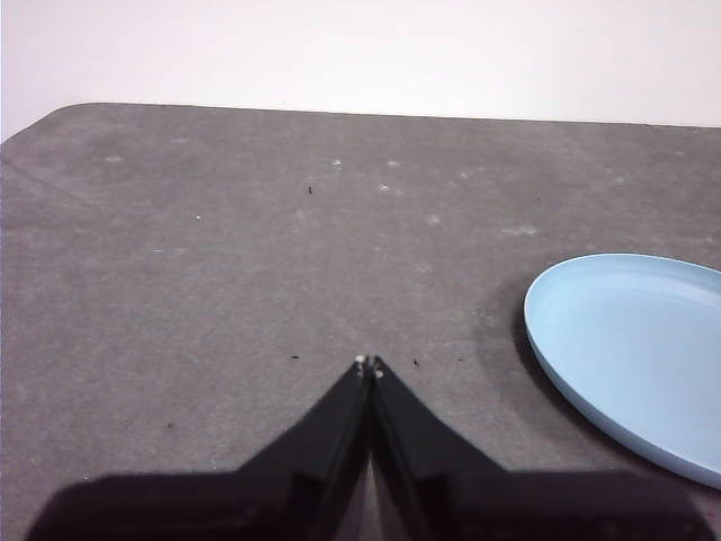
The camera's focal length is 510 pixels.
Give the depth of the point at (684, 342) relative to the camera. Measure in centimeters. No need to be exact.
34 cm
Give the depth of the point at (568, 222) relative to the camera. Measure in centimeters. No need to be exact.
49 cm
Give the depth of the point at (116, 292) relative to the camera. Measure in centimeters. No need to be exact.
35 cm
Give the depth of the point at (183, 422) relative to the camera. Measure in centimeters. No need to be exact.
26 cm
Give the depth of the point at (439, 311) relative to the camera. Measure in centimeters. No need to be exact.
36 cm
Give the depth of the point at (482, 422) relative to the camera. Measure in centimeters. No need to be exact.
28 cm
